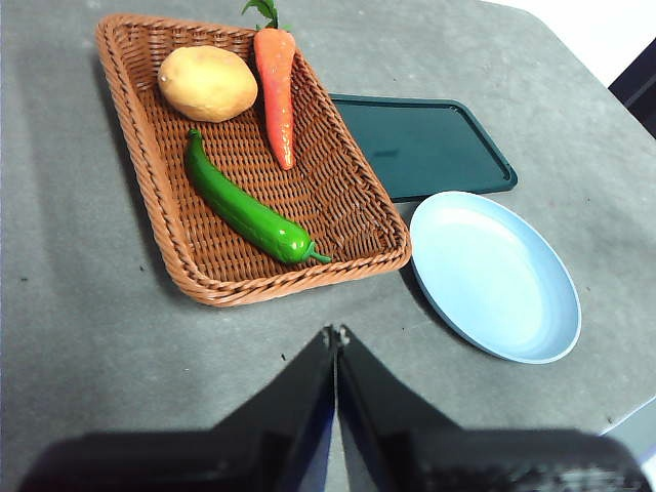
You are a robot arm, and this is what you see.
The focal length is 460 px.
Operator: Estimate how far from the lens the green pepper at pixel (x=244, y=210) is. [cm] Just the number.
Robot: 35.7
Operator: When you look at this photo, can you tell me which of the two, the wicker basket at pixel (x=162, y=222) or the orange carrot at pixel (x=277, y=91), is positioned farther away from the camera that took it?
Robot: orange carrot
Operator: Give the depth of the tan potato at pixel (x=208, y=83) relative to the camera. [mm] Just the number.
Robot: 393
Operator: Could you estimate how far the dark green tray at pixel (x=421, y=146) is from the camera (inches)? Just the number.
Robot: 22.7
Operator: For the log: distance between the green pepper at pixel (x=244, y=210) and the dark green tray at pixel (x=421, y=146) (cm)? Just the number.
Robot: 29.8
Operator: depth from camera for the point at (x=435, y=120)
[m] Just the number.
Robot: 0.623
